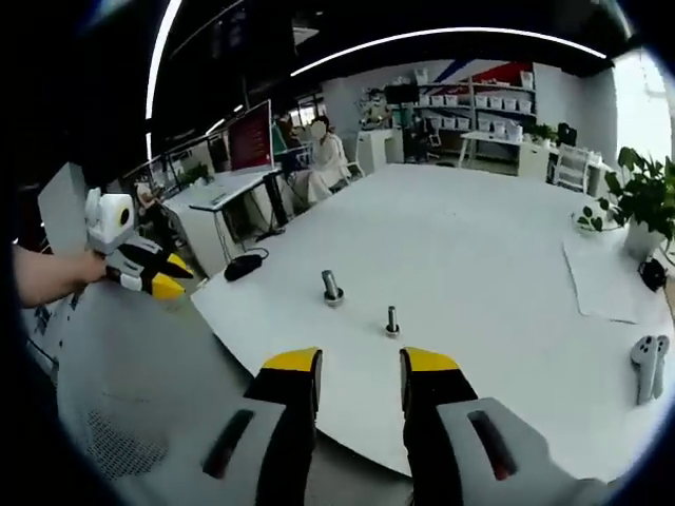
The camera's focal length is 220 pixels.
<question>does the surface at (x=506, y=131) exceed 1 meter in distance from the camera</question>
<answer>Yes.</answer>
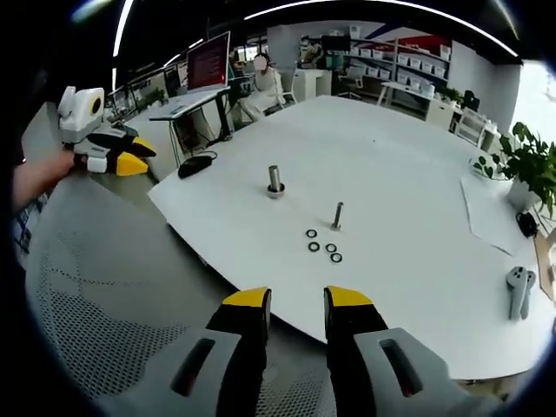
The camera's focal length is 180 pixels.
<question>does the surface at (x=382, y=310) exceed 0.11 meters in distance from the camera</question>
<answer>Yes.</answer>
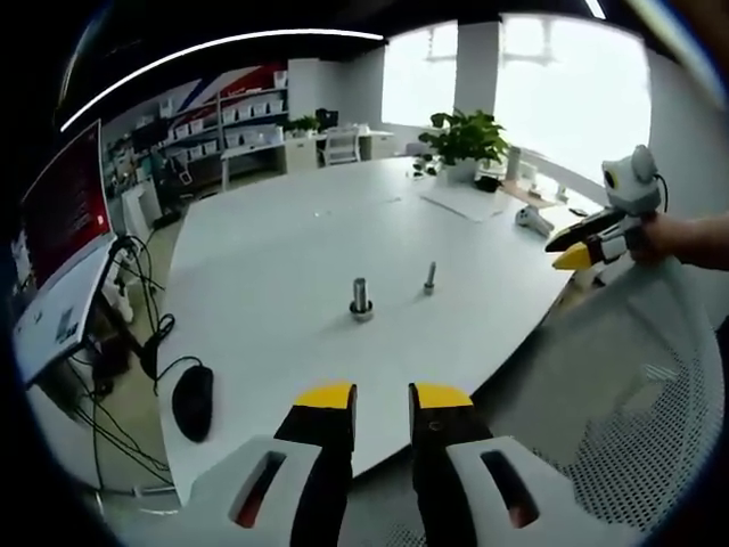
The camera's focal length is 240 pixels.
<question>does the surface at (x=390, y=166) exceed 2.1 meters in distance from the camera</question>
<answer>No.</answer>
